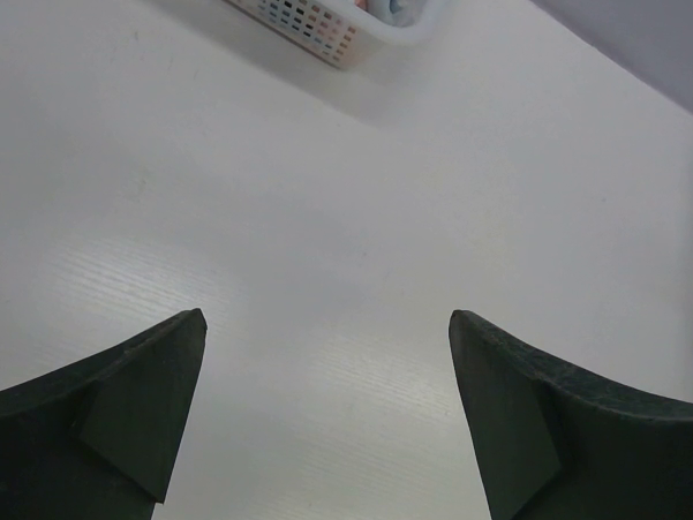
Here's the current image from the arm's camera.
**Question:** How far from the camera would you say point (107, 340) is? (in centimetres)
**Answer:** Around 31.6 cm.

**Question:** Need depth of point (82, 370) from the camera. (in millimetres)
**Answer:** That's 93 mm.

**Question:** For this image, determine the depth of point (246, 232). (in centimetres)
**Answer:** That's 36.6 cm.

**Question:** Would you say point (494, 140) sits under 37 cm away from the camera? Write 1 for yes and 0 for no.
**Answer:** 0

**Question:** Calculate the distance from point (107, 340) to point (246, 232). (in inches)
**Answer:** The distance is about 5.1 in.

